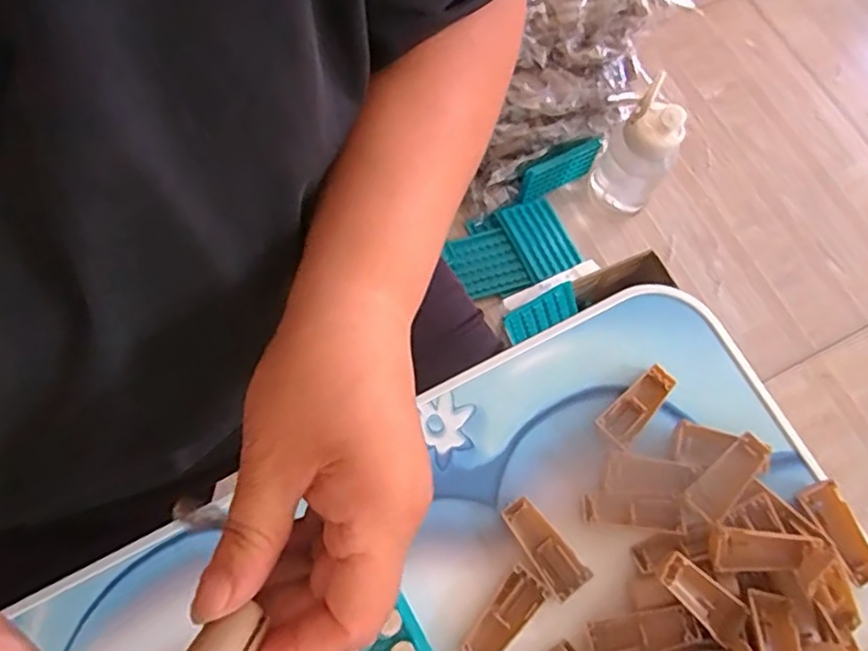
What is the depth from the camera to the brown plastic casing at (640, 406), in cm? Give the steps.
Edges: (666, 370), (607, 439)
Actual size parallel to the image plane ≈ 4.9 cm
Apparent size = √((666 - 607)² + (439 - 370)²) = 91 px
Focal length ≈ 650 px
Distance from the camera = focal length · actual size / apparent size = 650 · 4.9 / 91 = 35.0 cm
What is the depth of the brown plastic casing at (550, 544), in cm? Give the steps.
Edges: (505, 507), (576, 590)
Actual size parallel to the image plane ≈ 5.4 cm
Apparent size = √((576 - 505)² + (590 - 507)²) = 109 px
Distance from the camera = focal length · actual size / apparent size = 650 · 5.4 / 109 = 32.2 cm
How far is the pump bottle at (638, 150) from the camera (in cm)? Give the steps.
Edges: (666, 73), (590, 187)
Actual size parallel to the image plane ≈ 18.9 cm
Apparent size = √((666 - 590)² + (187 - 73)²) = 137 px
Distance from the camera = focal length · actual size / apparent size = 650 · 18.9 / 137 = 89.7 cm
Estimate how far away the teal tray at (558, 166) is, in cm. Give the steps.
Edges: (518, 188), (602, 145)
Actual size parallel to the image plane ≈ 13.8 cm
Apparent size = √((602 - 518)² + (188 - 145)²) = 94 px
Distance from the camera = focal length · actual size / apparent size = 650 · 13.8 / 94 = 95.4 cm
